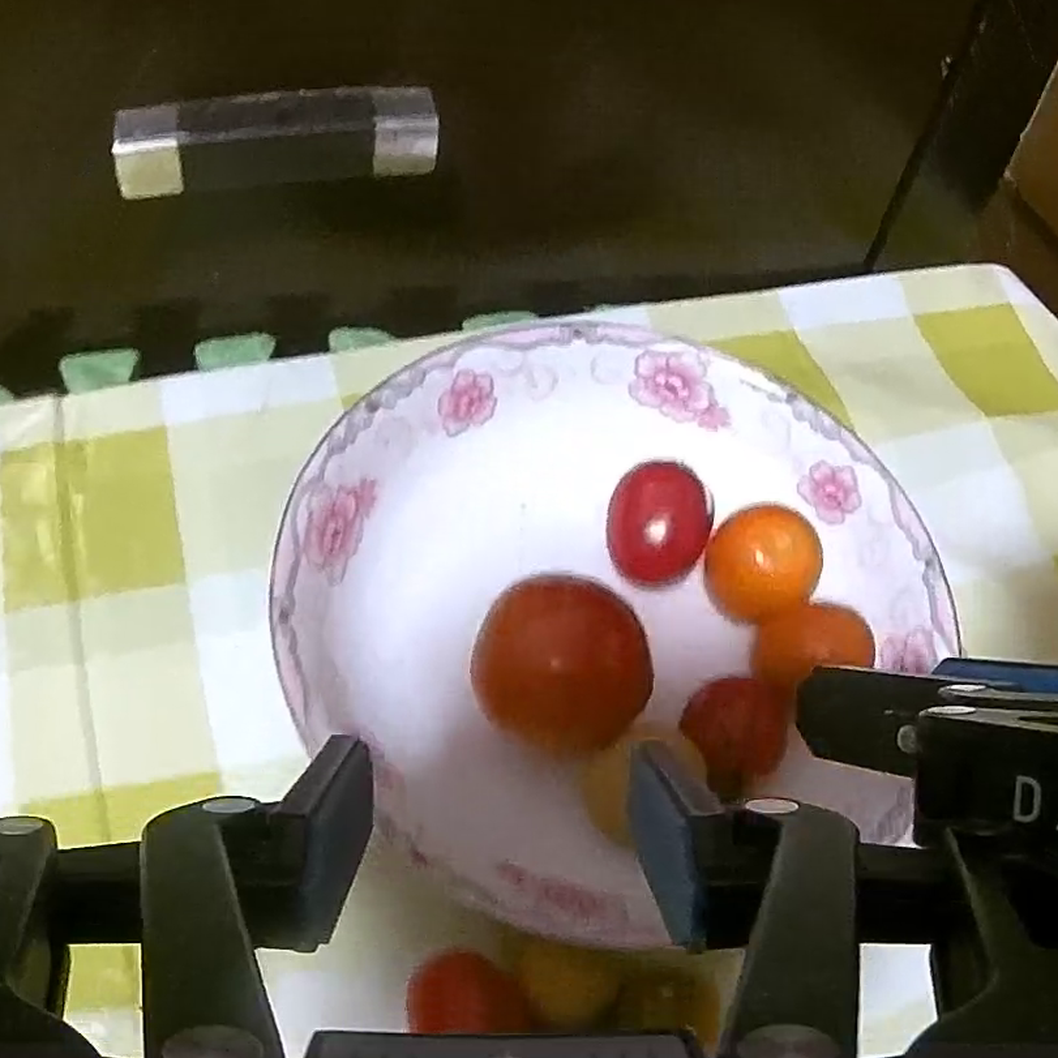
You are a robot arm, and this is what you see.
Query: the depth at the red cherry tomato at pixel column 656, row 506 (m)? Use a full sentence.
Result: From where the picture was taken, the red cherry tomato at pixel column 656, row 506 is about 0.266 meters away.
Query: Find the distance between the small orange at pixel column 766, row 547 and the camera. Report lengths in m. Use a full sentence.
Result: The estimated depth of the small orange at pixel column 766, row 547 from the camera is 0.255 meters.
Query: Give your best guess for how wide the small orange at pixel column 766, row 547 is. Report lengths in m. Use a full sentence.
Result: Measured across, the small orange at pixel column 766, row 547 comes to 0.033 meters.
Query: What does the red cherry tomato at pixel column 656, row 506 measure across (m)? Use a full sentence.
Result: The red cherry tomato at pixel column 656, row 506 is roughly 0.029 meters across.
